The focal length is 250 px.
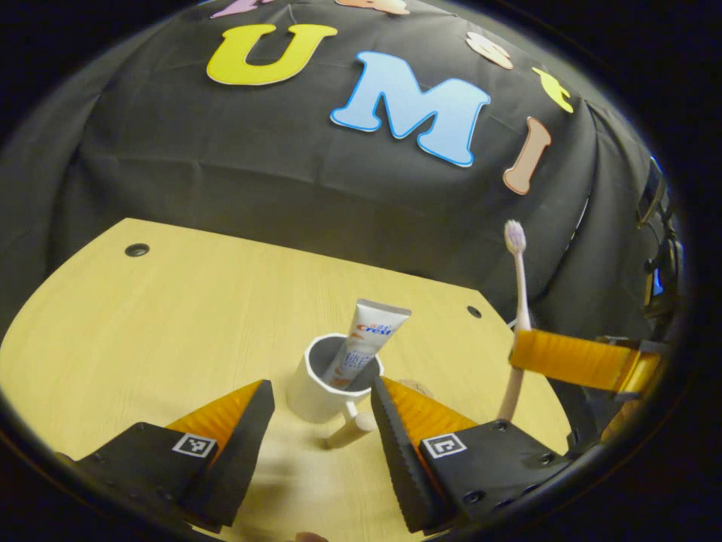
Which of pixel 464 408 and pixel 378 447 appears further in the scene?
pixel 464 408

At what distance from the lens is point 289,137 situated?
18.86 inches

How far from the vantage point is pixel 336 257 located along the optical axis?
66.7 cm

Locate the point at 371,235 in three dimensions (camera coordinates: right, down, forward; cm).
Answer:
(3.0, -11.1, 65.6)

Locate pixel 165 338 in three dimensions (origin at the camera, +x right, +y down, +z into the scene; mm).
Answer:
(-265, 107, 238)

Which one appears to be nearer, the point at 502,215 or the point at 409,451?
the point at 409,451

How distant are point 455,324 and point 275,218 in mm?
560

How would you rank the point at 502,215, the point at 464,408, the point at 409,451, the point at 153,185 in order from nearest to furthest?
1. the point at 409,451
2. the point at 464,408
3. the point at 153,185
4. the point at 502,215

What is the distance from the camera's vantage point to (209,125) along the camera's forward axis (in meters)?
0.405

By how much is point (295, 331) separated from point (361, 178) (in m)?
0.444

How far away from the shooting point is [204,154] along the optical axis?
443 mm

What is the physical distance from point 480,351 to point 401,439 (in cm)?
54.5

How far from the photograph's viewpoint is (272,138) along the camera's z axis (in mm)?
470

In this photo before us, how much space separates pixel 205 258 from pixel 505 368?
769 millimetres

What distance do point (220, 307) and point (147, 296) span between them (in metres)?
0.136

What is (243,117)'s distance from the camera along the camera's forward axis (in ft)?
1.379

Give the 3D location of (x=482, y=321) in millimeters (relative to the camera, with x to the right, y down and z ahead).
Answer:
(381, 172, 663)

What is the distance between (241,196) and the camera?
524 mm

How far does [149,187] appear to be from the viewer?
432 mm

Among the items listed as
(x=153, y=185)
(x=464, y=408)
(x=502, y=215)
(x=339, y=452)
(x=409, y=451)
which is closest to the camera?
(x=409, y=451)

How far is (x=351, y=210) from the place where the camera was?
0.608 metres

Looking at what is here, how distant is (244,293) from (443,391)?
0.413 meters

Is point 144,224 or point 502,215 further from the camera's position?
point 502,215
